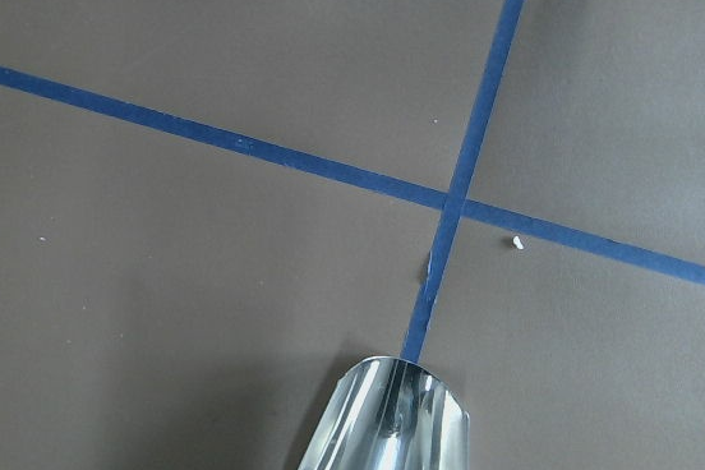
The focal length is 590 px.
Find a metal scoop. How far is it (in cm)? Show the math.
Pixel: (387, 452)
Opposite edges: (314, 434), (466, 434)
Size in pixels = 466 - 314 = 152 px
Actual size ≈ 8.2 cm
Distance from the camera = focal length * actual size / size in pixels = 590 * 8.2 / 152 = 31.8 cm
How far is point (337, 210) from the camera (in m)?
0.329
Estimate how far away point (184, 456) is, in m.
0.329
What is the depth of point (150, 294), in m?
0.331
